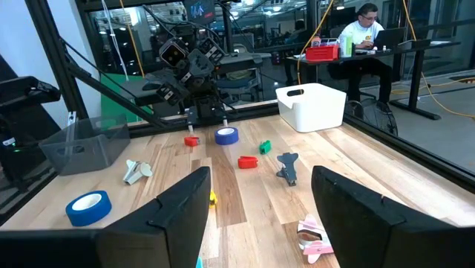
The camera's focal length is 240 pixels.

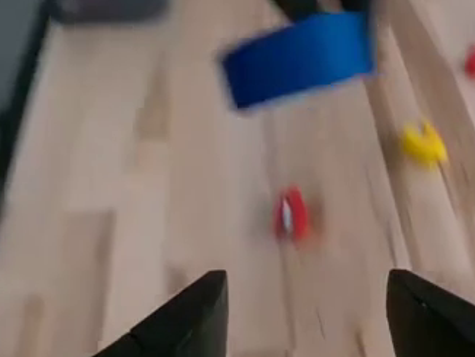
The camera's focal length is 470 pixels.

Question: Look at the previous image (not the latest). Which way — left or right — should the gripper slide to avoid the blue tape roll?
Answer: right

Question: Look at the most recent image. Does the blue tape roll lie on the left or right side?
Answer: right

